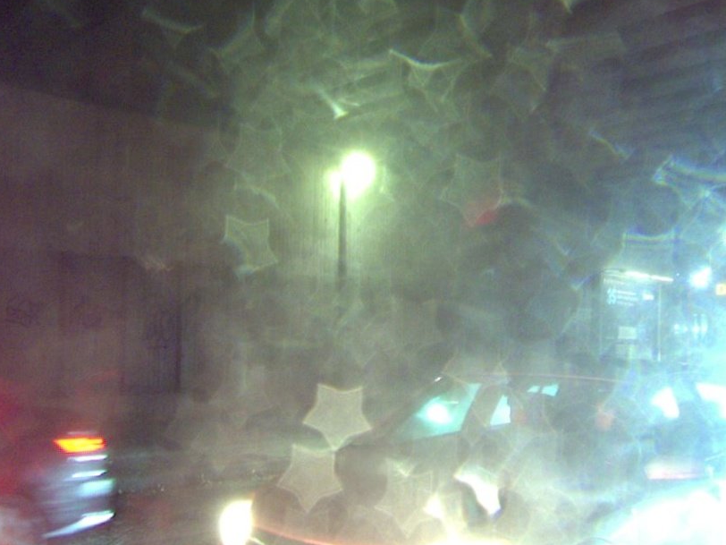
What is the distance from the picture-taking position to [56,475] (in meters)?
5.28

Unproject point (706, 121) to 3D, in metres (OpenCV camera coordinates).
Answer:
(5.90, -2.49, 16.76)

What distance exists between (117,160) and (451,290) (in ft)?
28.8

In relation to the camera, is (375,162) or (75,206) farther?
(375,162)

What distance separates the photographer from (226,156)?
14.7 m

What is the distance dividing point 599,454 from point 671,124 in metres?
14.1

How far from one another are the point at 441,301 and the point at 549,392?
13624 millimetres

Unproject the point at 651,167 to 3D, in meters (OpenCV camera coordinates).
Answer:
(6.37, -2.21, 21.31)

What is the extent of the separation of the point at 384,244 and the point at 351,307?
1.54m

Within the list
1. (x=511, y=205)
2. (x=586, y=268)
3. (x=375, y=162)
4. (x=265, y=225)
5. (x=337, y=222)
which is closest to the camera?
(x=265, y=225)

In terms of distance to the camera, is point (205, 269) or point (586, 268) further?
point (586, 268)

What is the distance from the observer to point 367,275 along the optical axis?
57.2 feet

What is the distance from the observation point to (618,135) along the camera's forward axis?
18026 mm

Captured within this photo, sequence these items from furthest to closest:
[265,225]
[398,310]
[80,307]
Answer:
[398,310]
[265,225]
[80,307]

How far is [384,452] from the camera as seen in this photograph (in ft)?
14.8

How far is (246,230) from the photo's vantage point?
15.0 meters

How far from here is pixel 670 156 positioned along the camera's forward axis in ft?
64.8

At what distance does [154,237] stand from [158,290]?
2.57ft

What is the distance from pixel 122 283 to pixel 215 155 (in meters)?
2.78

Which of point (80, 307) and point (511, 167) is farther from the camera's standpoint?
point (511, 167)

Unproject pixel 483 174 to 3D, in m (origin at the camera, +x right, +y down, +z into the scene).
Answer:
(2.81, -2.21, 22.22)

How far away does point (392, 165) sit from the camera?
20.1 metres

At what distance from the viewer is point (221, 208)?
14.5 meters
